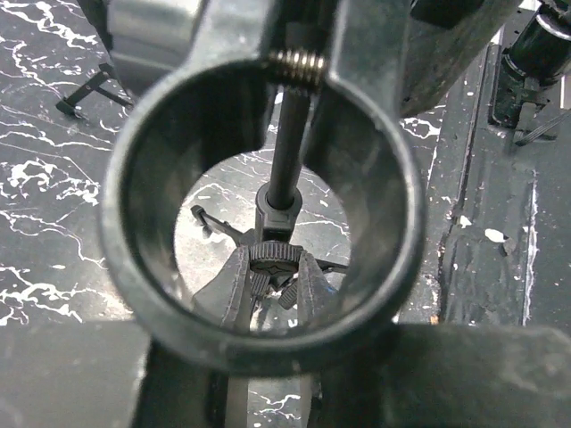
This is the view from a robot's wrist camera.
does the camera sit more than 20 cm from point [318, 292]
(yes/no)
no
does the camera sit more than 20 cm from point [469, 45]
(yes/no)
no
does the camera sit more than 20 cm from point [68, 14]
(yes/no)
yes
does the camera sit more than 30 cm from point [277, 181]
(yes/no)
no
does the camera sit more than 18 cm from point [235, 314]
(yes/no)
no
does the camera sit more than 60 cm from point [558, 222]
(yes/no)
no
